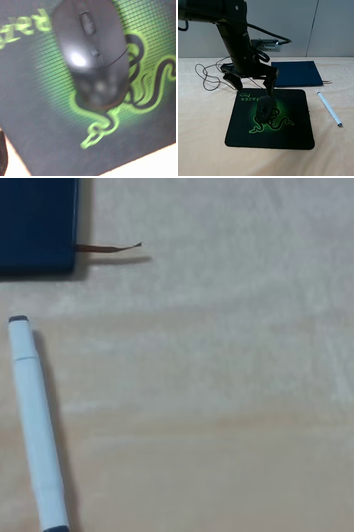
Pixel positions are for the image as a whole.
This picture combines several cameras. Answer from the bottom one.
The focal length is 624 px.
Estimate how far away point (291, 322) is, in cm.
42.6
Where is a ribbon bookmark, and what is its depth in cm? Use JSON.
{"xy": [110, 249], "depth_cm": 45.5}
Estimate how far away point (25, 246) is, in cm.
43.8
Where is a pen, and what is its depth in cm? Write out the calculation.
Location: (39, 432)
Edge pixels: (24, 434), (55, 429)
Apparent size = √((55 − 24)² + (434 − 429)²) = 31 px
Real size ≈ 1.7 cm
Distance from the camera = focal length × real size ÷ apparent size = 624 × 1.7 ÷ 31 = 34.2 cm
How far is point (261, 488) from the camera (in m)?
0.345
